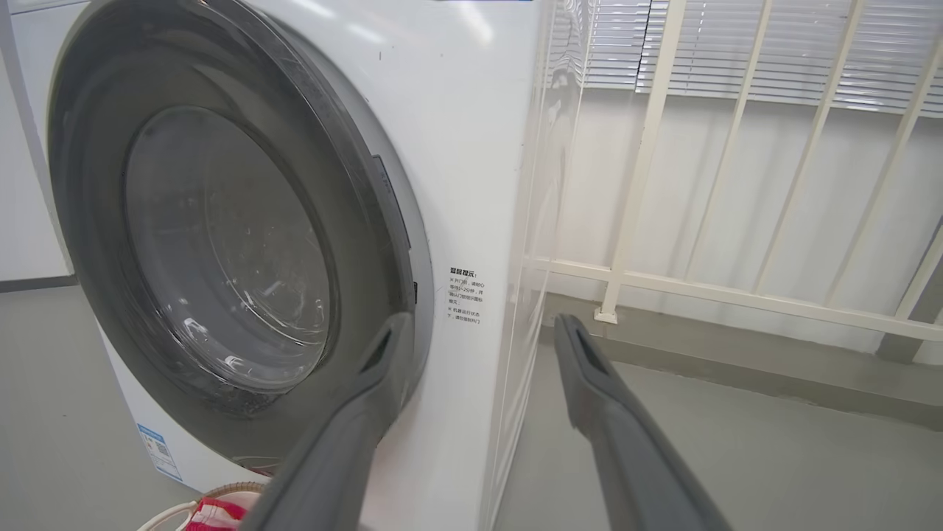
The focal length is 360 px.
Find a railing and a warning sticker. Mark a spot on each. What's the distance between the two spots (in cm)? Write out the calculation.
Railing: pixel (639, 177), depth ≈ 95.0 cm
Warning sticker: pixel (465, 295), depth ≈ 29.9 cm
Difference across the image ≈ 52.0 cm
Depth difference = 95.0 - 29.9 = 65.1 cm
Distance = sqrt(difference across the image^2 + depth difference^2) = sqrt(52.0^2 + 65.1^2) = 83.3 cm
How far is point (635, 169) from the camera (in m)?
0.941
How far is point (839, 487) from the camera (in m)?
0.676
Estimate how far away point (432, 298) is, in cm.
30.4
